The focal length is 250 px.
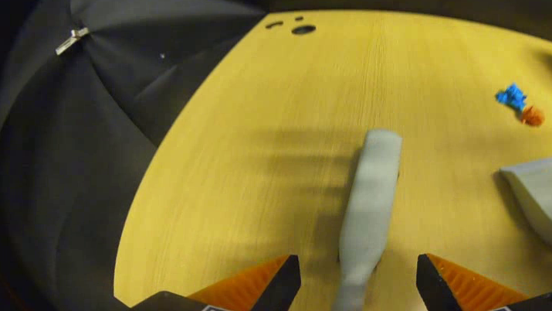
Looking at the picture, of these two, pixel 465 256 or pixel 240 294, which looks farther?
pixel 465 256

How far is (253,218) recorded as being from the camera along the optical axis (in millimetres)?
251

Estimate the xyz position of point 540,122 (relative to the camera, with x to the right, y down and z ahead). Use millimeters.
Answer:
(347, -50, 185)

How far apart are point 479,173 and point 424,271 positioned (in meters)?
0.167

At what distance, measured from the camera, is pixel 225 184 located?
28.8cm

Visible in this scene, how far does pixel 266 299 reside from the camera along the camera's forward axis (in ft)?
0.343

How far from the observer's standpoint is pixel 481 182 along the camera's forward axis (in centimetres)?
19.1

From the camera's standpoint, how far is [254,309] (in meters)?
0.091

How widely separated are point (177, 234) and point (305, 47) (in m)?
0.407

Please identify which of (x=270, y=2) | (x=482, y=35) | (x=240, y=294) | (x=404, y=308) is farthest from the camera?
(x=270, y=2)

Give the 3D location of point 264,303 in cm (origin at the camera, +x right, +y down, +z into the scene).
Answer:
(-1.2, 7.9, 10.0)

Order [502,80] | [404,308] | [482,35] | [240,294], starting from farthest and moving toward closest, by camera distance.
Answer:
[482,35] > [502,80] > [404,308] > [240,294]

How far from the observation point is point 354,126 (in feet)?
0.932

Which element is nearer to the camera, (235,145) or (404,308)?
(404,308)

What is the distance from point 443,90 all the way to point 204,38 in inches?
23.56

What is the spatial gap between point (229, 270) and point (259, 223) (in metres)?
0.065

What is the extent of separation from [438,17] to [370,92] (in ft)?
1.234

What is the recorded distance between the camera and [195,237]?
0.838ft

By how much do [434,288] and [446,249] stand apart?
4.30 inches

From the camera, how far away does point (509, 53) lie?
28.1cm

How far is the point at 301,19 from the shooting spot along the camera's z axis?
0.524 metres

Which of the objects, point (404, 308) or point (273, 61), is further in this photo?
point (273, 61)

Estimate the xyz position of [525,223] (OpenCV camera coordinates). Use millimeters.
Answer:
(243, 87, 145)
